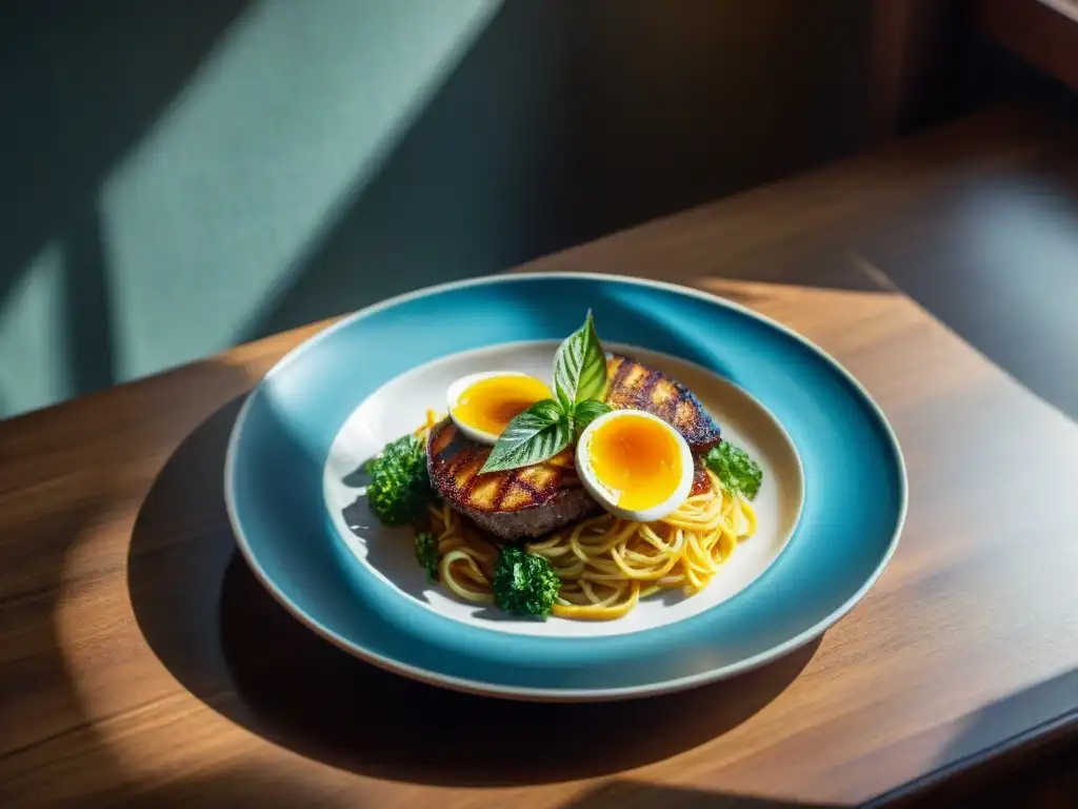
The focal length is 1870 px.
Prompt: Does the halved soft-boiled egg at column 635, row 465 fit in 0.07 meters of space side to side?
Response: yes

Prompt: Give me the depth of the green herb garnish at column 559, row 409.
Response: 0.760 meters

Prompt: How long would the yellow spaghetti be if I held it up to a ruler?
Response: 0.128 meters

